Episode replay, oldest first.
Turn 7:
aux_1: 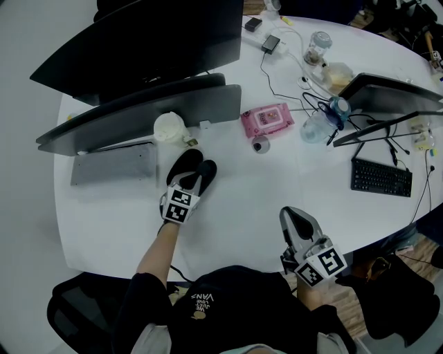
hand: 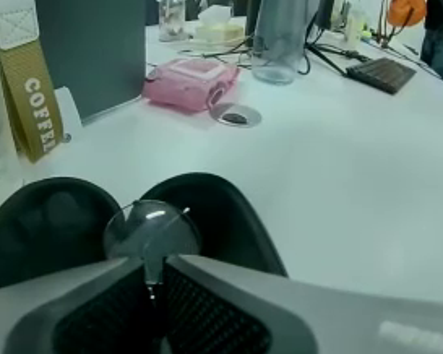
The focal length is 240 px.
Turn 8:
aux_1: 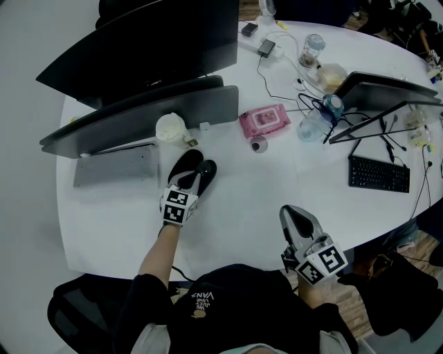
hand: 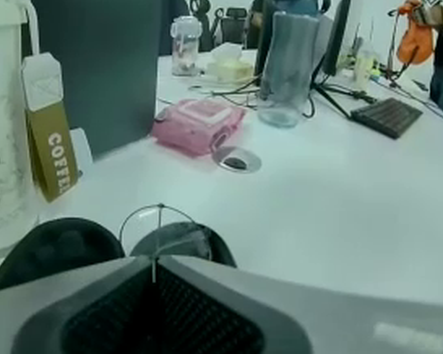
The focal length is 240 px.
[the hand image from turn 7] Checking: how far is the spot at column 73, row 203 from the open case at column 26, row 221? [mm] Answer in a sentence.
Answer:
Measured point to point, the spot at column 73, row 203 and the open case at column 26, row 221 are 29 millimetres apart.
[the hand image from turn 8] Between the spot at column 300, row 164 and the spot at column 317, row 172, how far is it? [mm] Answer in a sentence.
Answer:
The real-world distance between the spot at column 317, row 172 and the spot at column 300, row 164 is approximately 25 millimetres.
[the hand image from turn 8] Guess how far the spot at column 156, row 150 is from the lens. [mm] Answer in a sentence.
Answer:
The scene depth at the spot at column 156, row 150 is 325 millimetres.
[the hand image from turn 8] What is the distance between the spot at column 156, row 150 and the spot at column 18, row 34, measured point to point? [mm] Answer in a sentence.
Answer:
From the spot at column 156, row 150 to the spot at column 18, row 34 it is 244 millimetres.
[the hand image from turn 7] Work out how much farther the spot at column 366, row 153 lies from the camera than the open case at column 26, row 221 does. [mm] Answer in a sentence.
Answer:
From the viewpoint, the spot at column 366, row 153 is farther than the open case at column 26, row 221 by approximately 184 millimetres.
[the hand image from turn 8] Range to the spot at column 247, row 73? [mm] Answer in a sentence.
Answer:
The photo places the spot at column 247, row 73 at a depth of 698 millimetres.
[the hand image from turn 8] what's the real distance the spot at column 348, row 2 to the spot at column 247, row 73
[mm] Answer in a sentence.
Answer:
The distance from the spot at column 348, row 2 to the spot at column 247, row 73 is 375 millimetres.
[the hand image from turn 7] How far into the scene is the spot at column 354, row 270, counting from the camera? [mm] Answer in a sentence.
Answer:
The photo places the spot at column 354, row 270 at a depth of 169 millimetres.
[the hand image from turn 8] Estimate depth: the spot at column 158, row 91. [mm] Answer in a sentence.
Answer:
The camera sees the spot at column 158, row 91 at a depth of 539 millimetres.
